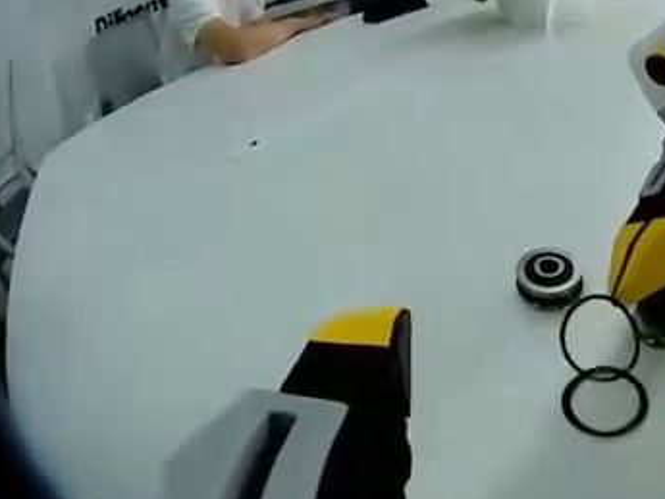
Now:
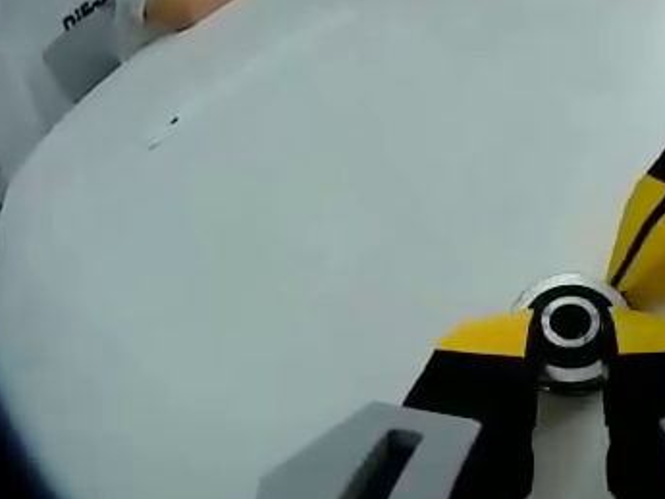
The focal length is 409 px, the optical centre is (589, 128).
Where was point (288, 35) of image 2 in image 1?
[345, 91]
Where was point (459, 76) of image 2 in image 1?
[488, 141]
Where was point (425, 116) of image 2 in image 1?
[465, 165]
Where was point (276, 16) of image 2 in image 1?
[329, 71]
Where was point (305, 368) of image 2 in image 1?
[386, 298]
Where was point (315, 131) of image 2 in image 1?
[385, 167]
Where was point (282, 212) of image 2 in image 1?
[366, 214]
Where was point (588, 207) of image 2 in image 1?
[566, 223]
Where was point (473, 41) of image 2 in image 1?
[497, 116]
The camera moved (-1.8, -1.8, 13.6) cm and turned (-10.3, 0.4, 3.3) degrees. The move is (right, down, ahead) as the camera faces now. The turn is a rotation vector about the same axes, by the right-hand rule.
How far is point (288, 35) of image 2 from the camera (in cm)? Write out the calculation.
In image 1: (345, 91)
Lens distortion: too large to triangulate
Estimated depth ≈ 38.5 cm
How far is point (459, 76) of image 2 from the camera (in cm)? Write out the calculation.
In image 1: (488, 141)
Lens distortion: small
With the camera's turn undone = (488, 141) rotated by (10.3, -0.4, -3.3) degrees = (483, 73)
Disparity in x = 483 − 459 = 24 px
Pixels from centre = 483 − 589 = -106 px
Depth = (focal length × move right − pixels from centre × move ahead) / disparity = (409 × (-1.8) − (-106) × 13.6) / 24 = (-736.2 − (-1441.6)) / 24 = 705.4 / 24 = 29.4 cm
